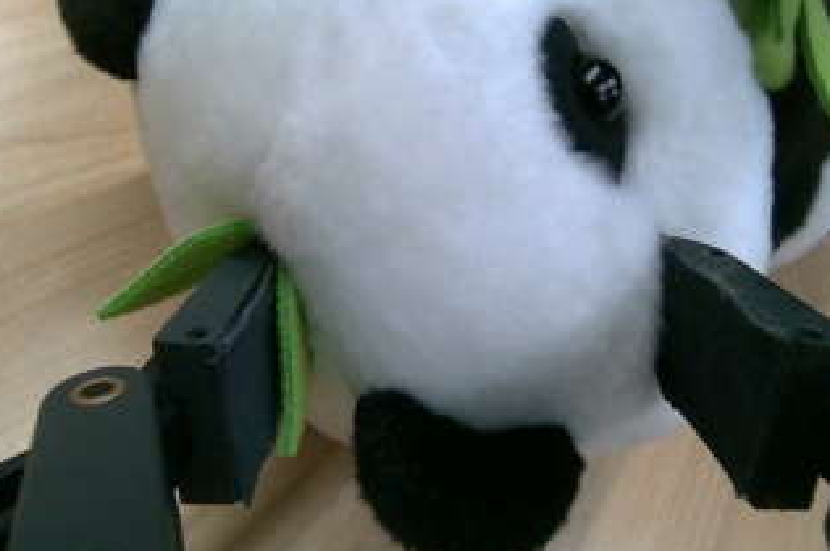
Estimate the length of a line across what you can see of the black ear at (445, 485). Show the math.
Actual size ≈ 3.6 cm
Opposite edges: (359, 467), (565, 511)
Size in the image = sqrt((565 - 359)^2 + (511 - 467)^2) = 211 px
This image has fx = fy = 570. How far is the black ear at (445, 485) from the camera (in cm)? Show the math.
Distance = focal length * actual size / size in the image = 570 * 3.6 / 211 = 9.7 cm
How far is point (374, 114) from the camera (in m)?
0.093
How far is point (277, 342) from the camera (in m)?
0.089
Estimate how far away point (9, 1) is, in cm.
17.3
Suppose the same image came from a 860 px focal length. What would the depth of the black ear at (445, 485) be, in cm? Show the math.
Distance = focal length * actual size / size in the image = 860 * 3.6 / 211 = 14.7 cm
